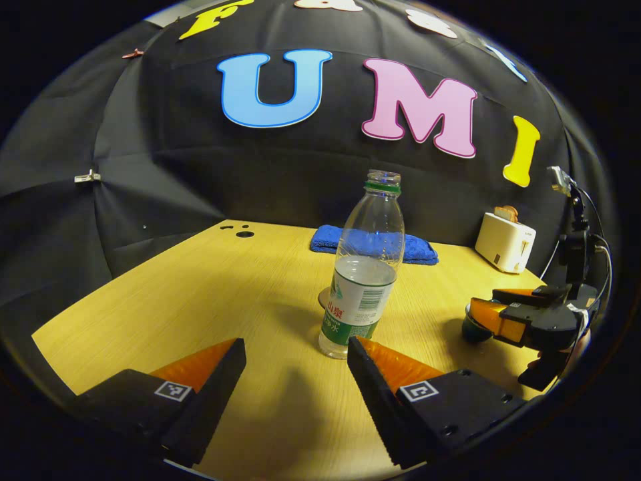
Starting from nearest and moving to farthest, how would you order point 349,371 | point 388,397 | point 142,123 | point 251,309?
point 388,397 → point 349,371 → point 251,309 → point 142,123

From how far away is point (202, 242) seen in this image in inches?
19.96

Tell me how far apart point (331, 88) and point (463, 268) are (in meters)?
0.64

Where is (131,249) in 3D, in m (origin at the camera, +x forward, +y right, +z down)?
(0.518, -0.643, 0.032)

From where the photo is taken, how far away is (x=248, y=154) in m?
0.54

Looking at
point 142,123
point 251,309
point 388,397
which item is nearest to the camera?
point 388,397

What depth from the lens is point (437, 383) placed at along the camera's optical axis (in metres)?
0.07

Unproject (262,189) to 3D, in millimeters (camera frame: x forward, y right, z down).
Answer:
(604, -172, -175)

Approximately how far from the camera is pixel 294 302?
0.33 meters

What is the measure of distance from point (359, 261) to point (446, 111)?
0.60m

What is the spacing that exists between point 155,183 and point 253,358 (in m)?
0.68

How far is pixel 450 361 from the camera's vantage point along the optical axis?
0.684ft

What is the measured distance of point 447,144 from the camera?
1.566 feet

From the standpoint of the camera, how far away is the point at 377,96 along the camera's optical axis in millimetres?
430

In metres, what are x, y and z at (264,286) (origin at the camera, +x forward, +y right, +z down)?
(0.359, -0.099, 0.092)

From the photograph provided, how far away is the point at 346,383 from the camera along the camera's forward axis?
0.19 meters

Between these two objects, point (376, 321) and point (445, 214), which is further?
point (445, 214)

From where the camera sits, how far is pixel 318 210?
2.062 feet

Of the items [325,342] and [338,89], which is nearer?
[325,342]

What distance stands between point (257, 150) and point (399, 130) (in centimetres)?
40.0

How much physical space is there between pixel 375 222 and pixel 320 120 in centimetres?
46.9

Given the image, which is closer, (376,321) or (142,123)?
(376,321)

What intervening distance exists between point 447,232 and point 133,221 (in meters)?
1.06
